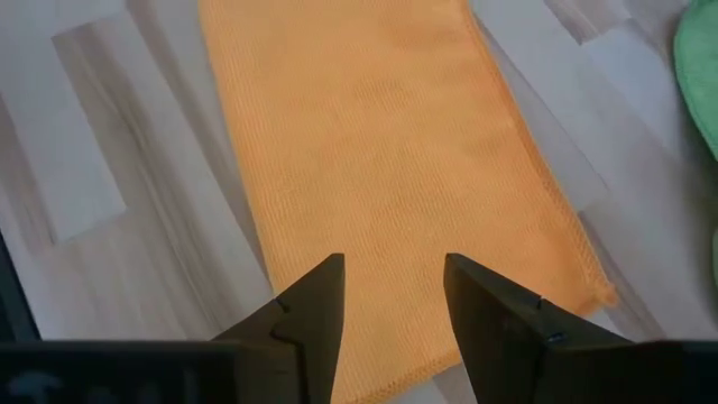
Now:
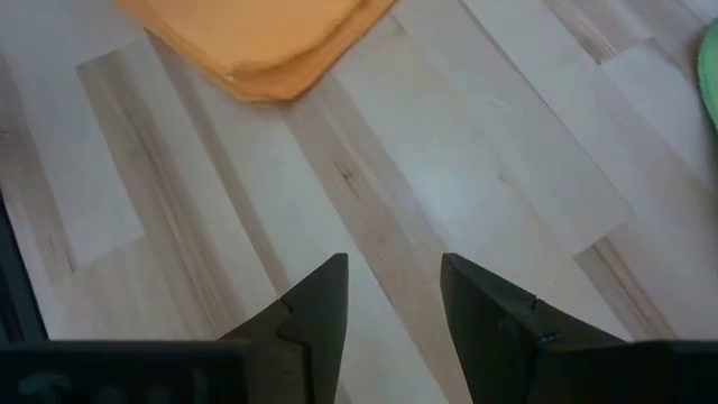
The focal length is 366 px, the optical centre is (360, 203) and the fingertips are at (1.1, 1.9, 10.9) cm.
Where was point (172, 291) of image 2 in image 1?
[157, 267]
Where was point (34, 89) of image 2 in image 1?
[6, 59]
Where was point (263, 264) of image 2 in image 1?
[247, 238]
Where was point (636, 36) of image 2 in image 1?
[617, 16]
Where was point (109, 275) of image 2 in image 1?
[91, 250]
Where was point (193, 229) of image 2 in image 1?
[177, 204]
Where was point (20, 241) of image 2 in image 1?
out of view
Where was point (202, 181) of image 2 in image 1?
[185, 154]
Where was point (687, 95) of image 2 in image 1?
[663, 77]
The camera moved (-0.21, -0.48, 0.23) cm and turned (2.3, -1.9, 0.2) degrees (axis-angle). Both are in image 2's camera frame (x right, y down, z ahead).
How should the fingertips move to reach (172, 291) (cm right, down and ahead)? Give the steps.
Match in image 1: (157, 267)
Lens distortion: small
Without the rotation = (157, 267) rotated by (-2.3, 1.9, -0.2) degrees = (171, 282)
Shift in y = 282 - 291 = -9 px, too small to triangulate
Depth ≈ 17.0 cm
Right of the camera = (x - centre x) · depth / focal length = (172 - 360) · 17.0 / 366 = -8.7 cm
Down from the camera = (y - centre y) · depth / focal length = (291 - 203) · 17.0 / 366 = 4.1 cm
Offset = (right, down, depth) - fingertips = (-8.7, 4.1, 17.0) - (1.1, 1.9, 10.9) = (-9.8, 2.2, 6.1) cm
Between the fingers? no
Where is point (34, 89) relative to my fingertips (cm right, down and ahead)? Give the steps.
Match in image 1: (6, 59)
Lens distortion: small
Without the rotation = (6, 59) rotated by (-2.3, 1.9, -0.2) degrees = (33, 81)
Shift in y = 81 - 89 = -8 px, too small to triangulate
Depth ≈ 20.1 cm
Right of the camera ≈ -18.1 cm
Down from the camera ≈ -6.4 cm
Offset = (right, down, depth) - fingertips = (-18.1, -6.4, 20.1) - (1.1, 1.9, 10.9) = (-19.2, -8.3, 9.2) cm
Between the fingers? no
